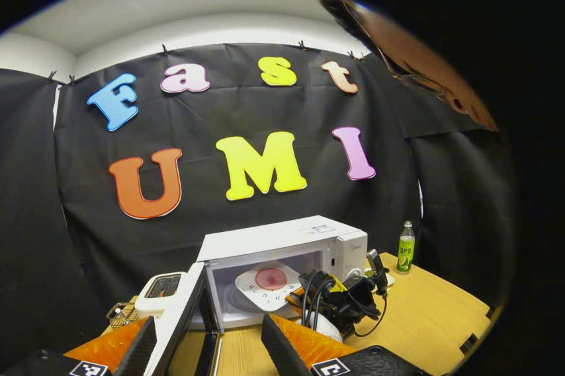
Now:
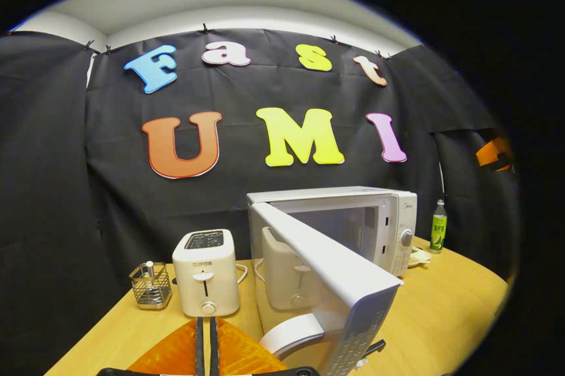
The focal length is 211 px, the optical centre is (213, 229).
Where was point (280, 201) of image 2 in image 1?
[220, 258]
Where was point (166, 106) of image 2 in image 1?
[129, 144]
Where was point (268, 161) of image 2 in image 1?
[229, 195]
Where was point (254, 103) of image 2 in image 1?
[214, 133]
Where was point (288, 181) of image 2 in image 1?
[249, 213]
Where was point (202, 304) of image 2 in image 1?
hidden
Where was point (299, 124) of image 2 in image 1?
[259, 152]
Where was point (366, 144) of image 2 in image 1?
[332, 163]
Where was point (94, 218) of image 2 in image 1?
[77, 257]
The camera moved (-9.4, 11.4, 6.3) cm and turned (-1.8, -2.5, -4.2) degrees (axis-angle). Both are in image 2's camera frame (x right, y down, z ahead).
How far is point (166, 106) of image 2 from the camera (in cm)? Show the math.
In image 1: (129, 144)
Lens distortion: too large to triangulate
Estimated depth: about 67.2 cm
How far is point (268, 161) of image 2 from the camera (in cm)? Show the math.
In image 1: (229, 195)
Lens distortion: too large to triangulate
Estimated depth: about 71.2 cm
